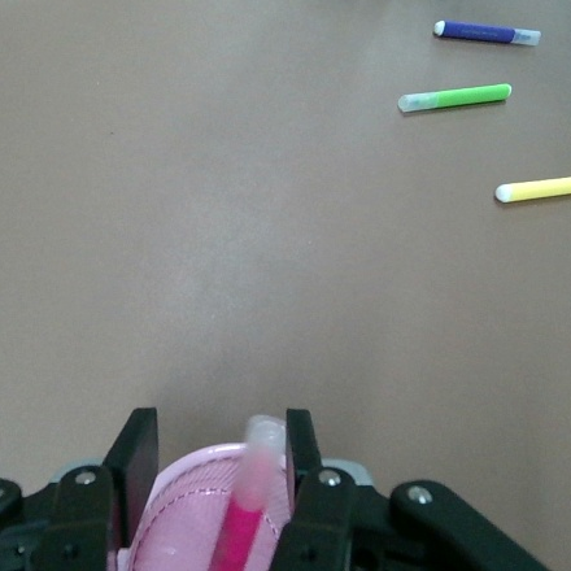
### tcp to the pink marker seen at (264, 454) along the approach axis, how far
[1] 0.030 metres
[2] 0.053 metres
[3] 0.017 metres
[1]

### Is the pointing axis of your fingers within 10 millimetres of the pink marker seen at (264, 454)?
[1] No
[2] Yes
[1]

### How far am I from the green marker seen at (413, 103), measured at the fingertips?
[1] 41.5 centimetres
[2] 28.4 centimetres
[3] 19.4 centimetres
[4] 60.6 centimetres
[1]

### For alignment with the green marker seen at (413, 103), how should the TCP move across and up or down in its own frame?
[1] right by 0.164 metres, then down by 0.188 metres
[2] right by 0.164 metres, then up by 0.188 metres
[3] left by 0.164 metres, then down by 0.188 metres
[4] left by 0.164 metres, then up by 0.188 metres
[2]

